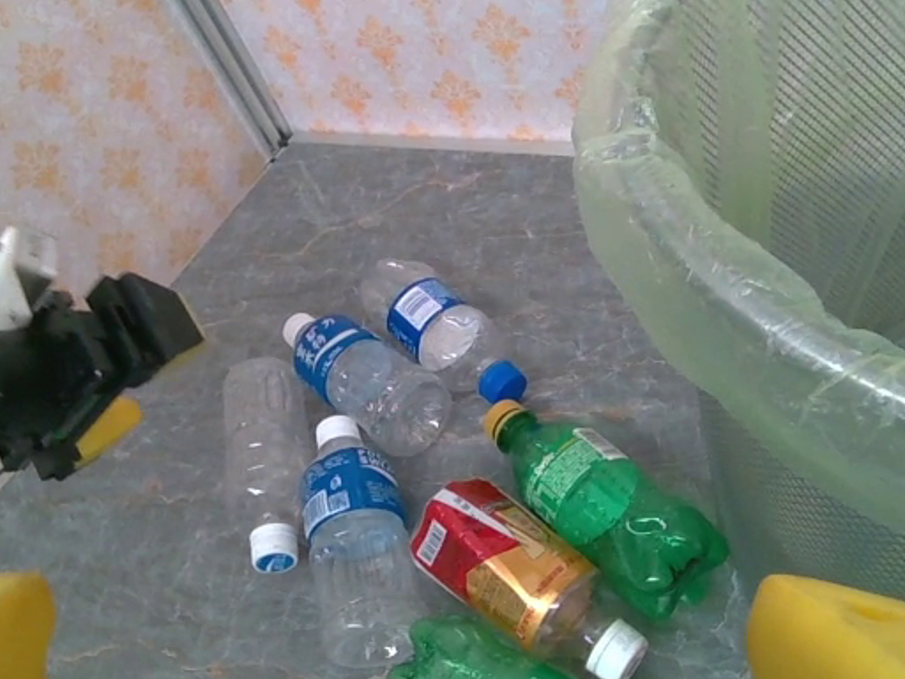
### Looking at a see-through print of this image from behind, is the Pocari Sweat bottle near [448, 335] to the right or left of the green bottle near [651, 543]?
right

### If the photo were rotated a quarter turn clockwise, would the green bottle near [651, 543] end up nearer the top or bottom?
bottom

